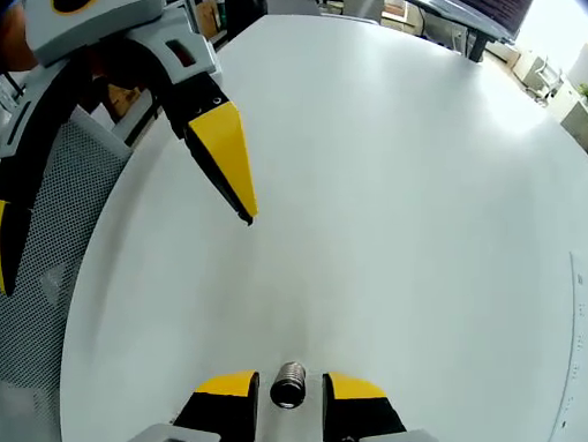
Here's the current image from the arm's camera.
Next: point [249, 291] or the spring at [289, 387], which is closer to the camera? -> The spring at [289, 387]
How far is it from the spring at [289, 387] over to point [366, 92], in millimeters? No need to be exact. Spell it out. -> Two hundred ninety-two millimetres
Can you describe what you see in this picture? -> A small metal coil-like cylinder sits between two black and yellow gripper fingers over a white table, with another black and yellow gripper at the upper left and an office-like room behind.
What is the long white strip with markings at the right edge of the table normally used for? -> Measuring lengths
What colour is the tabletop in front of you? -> The tabletop is white.
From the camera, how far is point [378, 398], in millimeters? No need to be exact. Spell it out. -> Sixty-eight millimetres
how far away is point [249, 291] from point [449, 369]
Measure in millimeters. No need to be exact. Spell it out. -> One hundred sixty-two millimetres
